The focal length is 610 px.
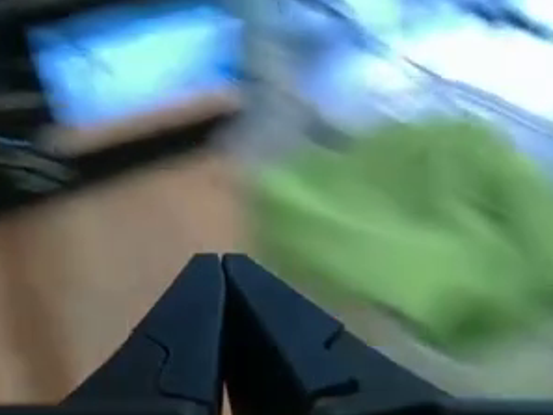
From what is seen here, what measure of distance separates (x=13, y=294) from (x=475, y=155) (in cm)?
39.4

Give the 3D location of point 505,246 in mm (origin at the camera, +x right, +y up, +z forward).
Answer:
(116, -20, 340)

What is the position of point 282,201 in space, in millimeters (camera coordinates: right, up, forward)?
(2, 3, 329)

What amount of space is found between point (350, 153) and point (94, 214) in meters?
0.331

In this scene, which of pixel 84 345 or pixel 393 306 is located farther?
pixel 84 345

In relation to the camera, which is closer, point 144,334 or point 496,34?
point 144,334

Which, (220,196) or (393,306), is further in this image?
(220,196)

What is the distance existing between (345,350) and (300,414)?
0.036 feet

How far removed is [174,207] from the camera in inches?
23.77

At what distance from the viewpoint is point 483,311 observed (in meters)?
0.318

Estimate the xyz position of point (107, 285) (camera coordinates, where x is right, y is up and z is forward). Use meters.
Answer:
(-0.150, -0.069, 0.521)

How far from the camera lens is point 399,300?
29.6 cm

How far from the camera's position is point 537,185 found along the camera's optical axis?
14.31 inches

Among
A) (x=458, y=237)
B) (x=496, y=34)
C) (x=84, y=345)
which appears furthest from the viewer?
(x=496, y=34)

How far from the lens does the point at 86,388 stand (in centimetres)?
5.9

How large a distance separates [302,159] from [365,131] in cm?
4.2

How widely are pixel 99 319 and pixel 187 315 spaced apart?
1.439 ft

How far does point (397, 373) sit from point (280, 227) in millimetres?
247

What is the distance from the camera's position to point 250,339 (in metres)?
0.082

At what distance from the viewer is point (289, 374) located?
68 mm

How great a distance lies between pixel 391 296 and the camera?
11.58 inches

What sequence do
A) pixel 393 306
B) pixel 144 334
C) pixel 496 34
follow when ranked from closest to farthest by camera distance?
1. pixel 144 334
2. pixel 393 306
3. pixel 496 34

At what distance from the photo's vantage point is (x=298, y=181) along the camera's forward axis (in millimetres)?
357
